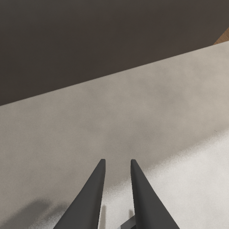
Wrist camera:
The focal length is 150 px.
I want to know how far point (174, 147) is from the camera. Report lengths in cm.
Around 15.7 cm.

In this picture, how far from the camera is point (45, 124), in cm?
Around 15.1 cm.

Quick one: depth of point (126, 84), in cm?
Around 17.8 cm.

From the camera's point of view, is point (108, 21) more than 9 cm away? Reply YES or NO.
YES.

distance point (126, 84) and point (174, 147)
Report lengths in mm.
Around 86 mm.

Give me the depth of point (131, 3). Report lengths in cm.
Around 20.2 cm.

